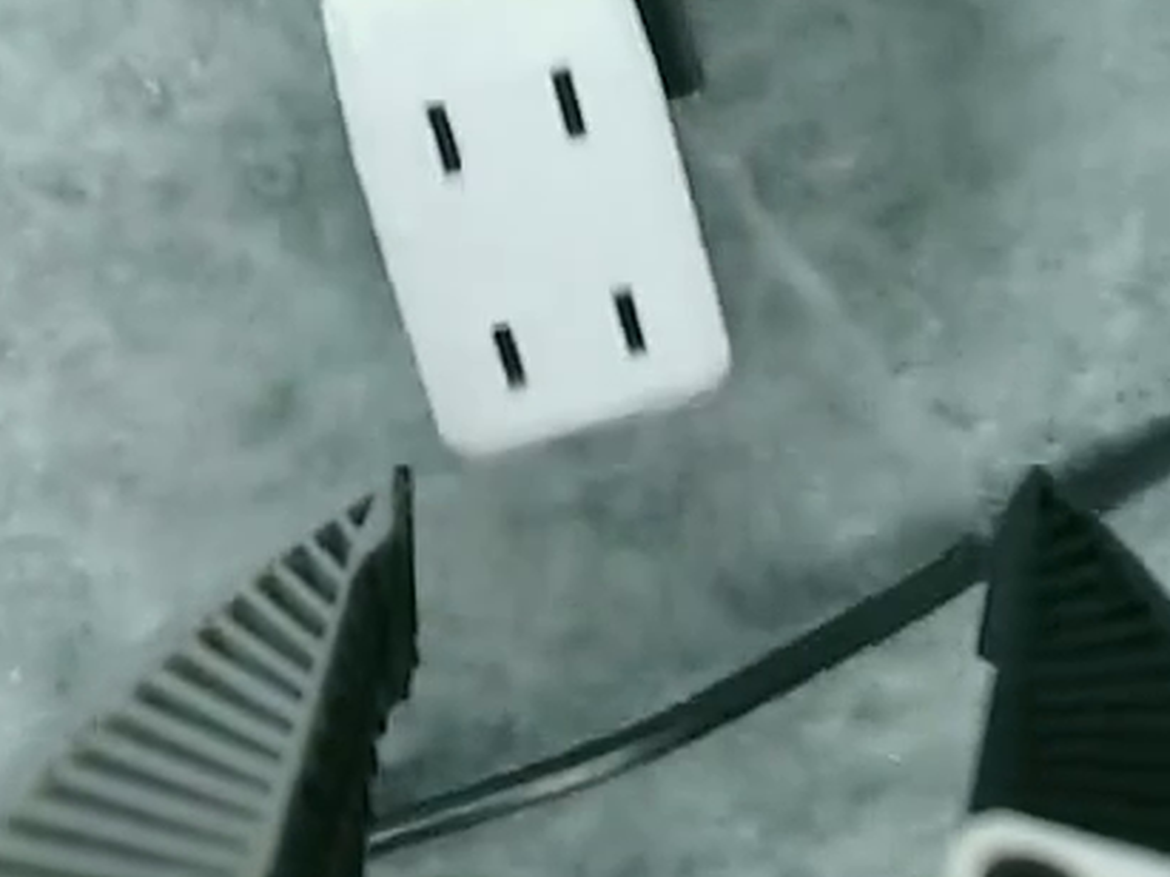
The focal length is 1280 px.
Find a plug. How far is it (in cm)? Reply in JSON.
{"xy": [491, 61], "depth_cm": 12.0}
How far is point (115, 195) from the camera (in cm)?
14.0
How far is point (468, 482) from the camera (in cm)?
15.2
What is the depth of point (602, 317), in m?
0.124
